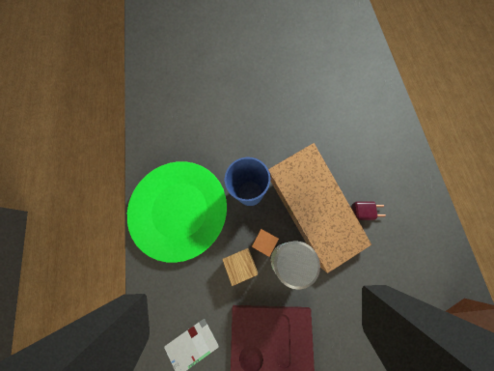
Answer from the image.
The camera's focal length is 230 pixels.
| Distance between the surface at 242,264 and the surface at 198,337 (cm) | 16.2 centimetres |
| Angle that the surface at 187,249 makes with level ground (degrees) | 20 degrees |
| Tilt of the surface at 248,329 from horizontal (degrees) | 0 degrees |
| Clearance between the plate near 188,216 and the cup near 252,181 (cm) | 2.1 centimetres |
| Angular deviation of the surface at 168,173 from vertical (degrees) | 70 degrees |
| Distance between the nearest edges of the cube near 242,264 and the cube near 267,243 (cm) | 0.8 centimetres |
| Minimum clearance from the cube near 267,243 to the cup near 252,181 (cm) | 4.9 centimetres |
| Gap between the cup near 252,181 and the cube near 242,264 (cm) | 8.0 centimetres |
